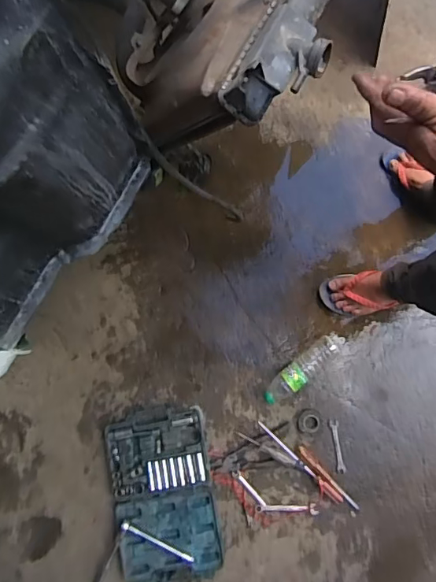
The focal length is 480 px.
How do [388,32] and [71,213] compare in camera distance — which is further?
[388,32]

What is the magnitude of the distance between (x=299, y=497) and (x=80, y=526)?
521mm

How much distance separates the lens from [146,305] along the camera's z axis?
1298 millimetres

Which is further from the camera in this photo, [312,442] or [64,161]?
[312,442]

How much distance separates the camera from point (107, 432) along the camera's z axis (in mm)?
1269

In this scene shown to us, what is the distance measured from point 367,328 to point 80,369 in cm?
74.6

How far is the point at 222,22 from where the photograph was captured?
487 mm

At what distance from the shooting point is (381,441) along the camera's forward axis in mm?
1243

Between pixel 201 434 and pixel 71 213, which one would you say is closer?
pixel 71 213

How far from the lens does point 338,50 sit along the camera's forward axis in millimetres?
1340

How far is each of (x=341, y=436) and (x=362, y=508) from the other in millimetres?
158

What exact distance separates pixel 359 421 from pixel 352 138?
747 mm

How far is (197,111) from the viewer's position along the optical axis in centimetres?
52.9

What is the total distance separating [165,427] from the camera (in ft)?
4.064

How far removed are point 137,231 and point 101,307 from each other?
0.721 ft

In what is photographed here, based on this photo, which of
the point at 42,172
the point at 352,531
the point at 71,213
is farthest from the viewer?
the point at 352,531

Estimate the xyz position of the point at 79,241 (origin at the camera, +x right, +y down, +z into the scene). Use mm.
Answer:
(-188, -73, 664)

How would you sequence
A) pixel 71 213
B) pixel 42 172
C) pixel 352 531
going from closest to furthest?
pixel 42 172
pixel 71 213
pixel 352 531

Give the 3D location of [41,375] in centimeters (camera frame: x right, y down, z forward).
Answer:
(-44.7, 20.0, 129.6)

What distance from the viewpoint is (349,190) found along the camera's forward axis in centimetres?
130.5

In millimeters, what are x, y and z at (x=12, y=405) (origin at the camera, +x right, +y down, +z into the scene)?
(-508, 271, 1279)

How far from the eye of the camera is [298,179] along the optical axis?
51.84 inches

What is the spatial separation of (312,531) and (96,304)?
759 millimetres
